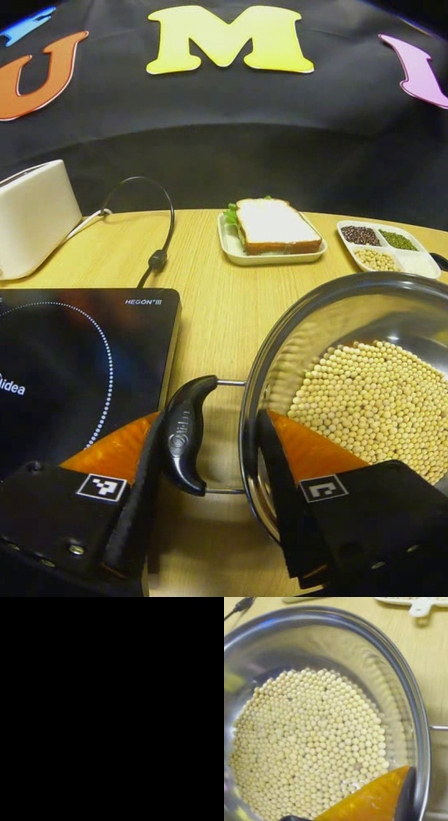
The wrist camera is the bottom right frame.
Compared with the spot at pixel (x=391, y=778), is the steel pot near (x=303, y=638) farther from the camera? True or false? True
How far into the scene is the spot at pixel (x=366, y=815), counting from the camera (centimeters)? It's 10 cm away.
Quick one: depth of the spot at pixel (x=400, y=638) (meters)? It's 0.27 m away.
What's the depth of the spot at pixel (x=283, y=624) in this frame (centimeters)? The depth is 23 cm.
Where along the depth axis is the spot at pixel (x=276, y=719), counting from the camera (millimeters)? Its depth is about 265 mm.
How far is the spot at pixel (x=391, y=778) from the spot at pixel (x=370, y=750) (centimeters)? Looks like 8 cm.
